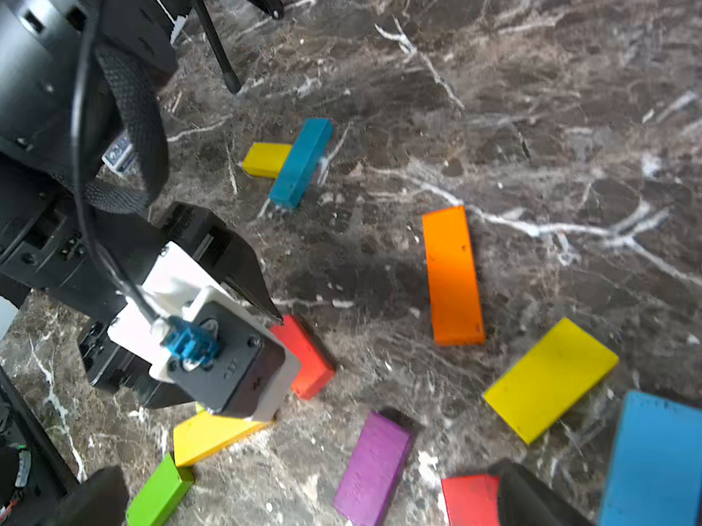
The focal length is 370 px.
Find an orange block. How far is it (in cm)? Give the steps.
Pixel: (445, 228)
Edges: (441, 210), (460, 344)
Apparent size = √((460 − 441)² + (344 − 210)²) = 135 px
Real size ≈ 9.0 cm
Depth = focal length × real size / apparent size = 370 × 9.0 / 135 = 24.7 cm
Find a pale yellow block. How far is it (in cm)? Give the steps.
Pixel: (569, 362)
Edges: (505, 421), (593, 337)
Apparent size = √((593 − 505)² + (421 − 337)²) = 122 px
Real size ≈ 6.0 cm
Depth = focal length × real size / apparent size = 370 × 6.0 / 122 = 18.2 cm
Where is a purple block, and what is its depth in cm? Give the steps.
Pixel: (376, 462)
Edges: (349, 464), (396, 483)
Apparent size = √((396 − 349)² + (483 − 464)²) = 51 px
Real size ≈ 2.9 cm
Depth = focal length × real size / apparent size = 370 × 2.9 / 51 = 21.0 cm
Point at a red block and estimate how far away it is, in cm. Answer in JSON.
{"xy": [471, 494], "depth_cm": 19.2}
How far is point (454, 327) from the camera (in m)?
0.229
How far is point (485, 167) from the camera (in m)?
0.274
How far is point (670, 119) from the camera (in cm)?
22.4
